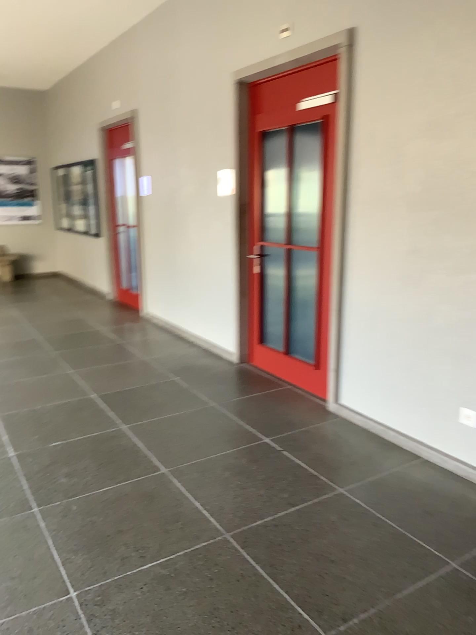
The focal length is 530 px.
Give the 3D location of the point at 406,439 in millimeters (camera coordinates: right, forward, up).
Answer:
(1011, 3195, -744)

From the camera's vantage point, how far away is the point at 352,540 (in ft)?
7.62

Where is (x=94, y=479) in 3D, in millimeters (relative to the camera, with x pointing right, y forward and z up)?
(-778, 2844, -876)

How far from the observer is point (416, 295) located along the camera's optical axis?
302 cm

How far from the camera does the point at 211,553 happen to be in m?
2.25

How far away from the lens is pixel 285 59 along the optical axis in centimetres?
373

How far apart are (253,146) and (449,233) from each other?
2079 millimetres

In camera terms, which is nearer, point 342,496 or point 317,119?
point 342,496

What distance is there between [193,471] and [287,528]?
70 centimetres

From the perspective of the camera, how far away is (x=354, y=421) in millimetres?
3510

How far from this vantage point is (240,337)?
4742mm

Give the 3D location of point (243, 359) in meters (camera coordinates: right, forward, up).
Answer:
(0.04, 4.75, -0.39)

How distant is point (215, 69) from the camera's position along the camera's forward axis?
15.1ft

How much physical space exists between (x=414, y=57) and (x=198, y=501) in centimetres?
259

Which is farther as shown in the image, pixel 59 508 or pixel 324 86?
pixel 324 86

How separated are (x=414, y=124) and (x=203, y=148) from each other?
2.44 meters

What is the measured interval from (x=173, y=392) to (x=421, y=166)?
2386mm

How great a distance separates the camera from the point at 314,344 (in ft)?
12.6

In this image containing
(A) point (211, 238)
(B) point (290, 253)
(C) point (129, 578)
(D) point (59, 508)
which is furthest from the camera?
(A) point (211, 238)

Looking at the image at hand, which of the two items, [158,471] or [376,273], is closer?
[158,471]

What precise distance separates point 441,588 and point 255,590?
720 mm

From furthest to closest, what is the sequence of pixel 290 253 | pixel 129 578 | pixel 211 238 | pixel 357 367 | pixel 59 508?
pixel 211 238 > pixel 290 253 > pixel 357 367 > pixel 59 508 > pixel 129 578

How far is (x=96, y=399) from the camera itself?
12.9ft
